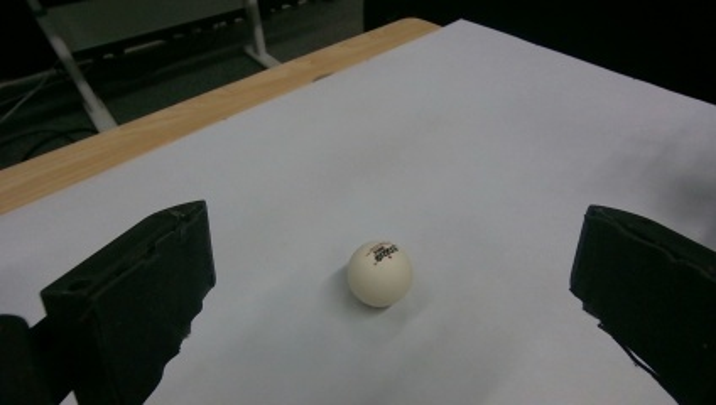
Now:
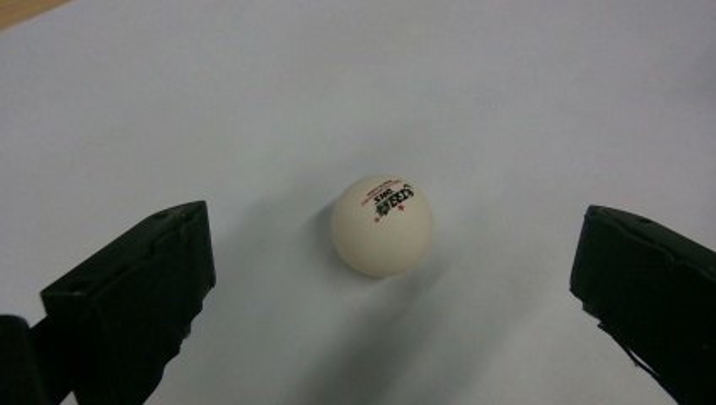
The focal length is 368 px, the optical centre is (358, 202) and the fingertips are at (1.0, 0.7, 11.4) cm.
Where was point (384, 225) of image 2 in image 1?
[380, 267]
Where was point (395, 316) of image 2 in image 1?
[390, 336]
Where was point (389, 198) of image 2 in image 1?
[382, 251]
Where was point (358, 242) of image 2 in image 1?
[364, 278]
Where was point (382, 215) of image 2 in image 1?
[378, 261]
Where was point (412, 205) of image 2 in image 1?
[397, 256]
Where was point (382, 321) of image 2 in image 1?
[380, 339]
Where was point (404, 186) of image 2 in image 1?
[392, 245]
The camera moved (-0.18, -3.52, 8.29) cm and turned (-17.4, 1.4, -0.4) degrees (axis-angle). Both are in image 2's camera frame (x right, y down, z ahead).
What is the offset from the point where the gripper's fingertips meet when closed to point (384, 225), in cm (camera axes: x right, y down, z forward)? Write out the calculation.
In image 1: (380, 267)
Lens distortion: small
With the camera's turn undone = (380, 267) rotated by (17.4, -1.4, 0.4) degrees = (371, 154)
Parallax in y = 154 - 225 = -71 px
Pixels from centre = 154 - 202 = -48 px
Depth = (focal length * move down - pixels from centre * move ahead) / parallax = (368 * (-3.52) - (-48) * 8.29) / (-71) = (-1295.36 - (-397.92)) / (-71) = -897.44 / (-71) = 12.6 cm
Right of the camera = (x - centre x) * depth / focal length = (384 - 358) * 12.6 / 368 = 0.9 cm
Down from the camera = (y - centre y) * depth / focal length = (225 - 202) * 12.6 / 368 = 0.8 cm
From the fingertips = (right, down, depth) - fingertips = (0.9, 0.8, 12.6) - (1.0, 0.7, 11.4) = (-0.1, 0.1, 1.2) cm
Between the fingers? maybe
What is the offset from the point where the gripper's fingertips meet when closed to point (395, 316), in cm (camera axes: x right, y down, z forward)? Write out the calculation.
In image 1: (390, 336)
Lens distortion: small
With the camera's turn undone = (390, 336) rotated by (17.4, -1.4, 0.4) degrees = (379, 219)
Parallax in y = 219 - 316 = -97 px
Pixels from centre = 219 - 202 = 17 px
Depth = (focal length * move down - pixels from centre * move ahead) / parallax = (368 * (-3.52) - 17 * 8.29) / (-97) = (-1295.36 - 140.93) / (-97) = -1436.29 / (-97) = 14.8 cm
Right of the camera = (x - centre x) * depth / focal length = (395 - 358) * 14.8 / 368 = 1.5 cm
Down from the camera = (y - centre y) * depth / focal length = (316 - 202) * 14.8 / 368 = 4.6 cm
From the fingertips = (right, down, depth) - fingertips = (1.5, 4.6, 14.8) - (1.0, 0.7, 11.4) = (0.5, 3.9, 3.4) cm
Between the fingers? no
